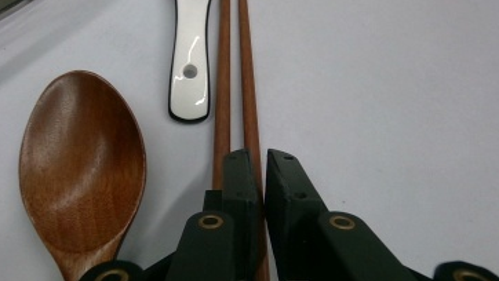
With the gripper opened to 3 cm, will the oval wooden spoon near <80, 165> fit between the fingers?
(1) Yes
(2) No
(2) No
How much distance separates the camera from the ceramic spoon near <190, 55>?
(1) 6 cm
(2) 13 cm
(2) 13 cm
